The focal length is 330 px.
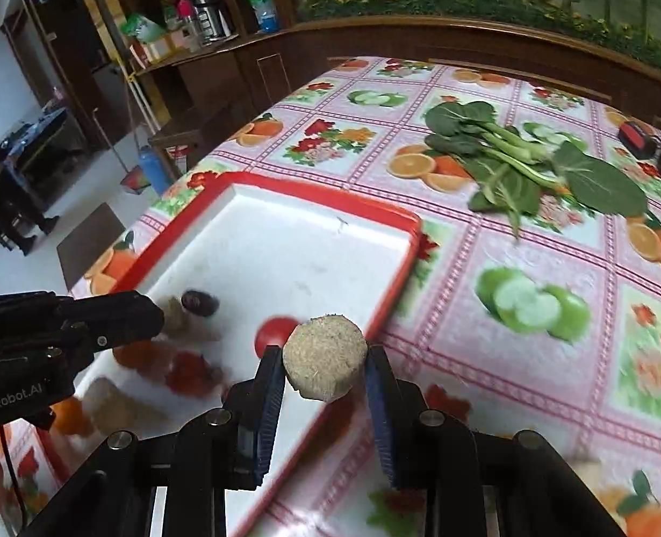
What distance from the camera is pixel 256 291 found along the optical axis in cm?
24.0

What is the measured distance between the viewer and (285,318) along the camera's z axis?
0.192 metres

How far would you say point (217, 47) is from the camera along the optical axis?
1154 mm

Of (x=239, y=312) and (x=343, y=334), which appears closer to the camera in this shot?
(x=343, y=334)

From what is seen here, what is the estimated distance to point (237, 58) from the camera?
3.682 ft

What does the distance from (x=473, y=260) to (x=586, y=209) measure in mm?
134

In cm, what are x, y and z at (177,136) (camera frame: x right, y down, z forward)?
(-66.3, -57.5, 124.7)

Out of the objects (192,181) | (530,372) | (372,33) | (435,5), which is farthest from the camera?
(372,33)

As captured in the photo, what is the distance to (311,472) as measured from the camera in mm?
157

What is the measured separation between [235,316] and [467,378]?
0.527 feet

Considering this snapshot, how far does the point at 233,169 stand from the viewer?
35.2cm

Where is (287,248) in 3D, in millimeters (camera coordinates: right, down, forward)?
(-34, -16, 261)

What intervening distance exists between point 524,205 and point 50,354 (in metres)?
0.311

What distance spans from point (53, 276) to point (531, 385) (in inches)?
95.19

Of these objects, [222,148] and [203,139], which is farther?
[203,139]

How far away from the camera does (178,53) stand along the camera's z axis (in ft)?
4.402

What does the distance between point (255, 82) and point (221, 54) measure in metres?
0.202

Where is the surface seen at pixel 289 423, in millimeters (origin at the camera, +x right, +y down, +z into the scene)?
(-23, 90, 175)

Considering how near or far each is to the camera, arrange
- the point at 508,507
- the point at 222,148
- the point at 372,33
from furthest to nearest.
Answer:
the point at 372,33, the point at 222,148, the point at 508,507

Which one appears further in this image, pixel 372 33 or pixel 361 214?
pixel 372 33

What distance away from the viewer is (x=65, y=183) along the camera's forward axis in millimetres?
2569

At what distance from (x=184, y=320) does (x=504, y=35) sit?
113.3 cm

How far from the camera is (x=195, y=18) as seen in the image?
1214 mm
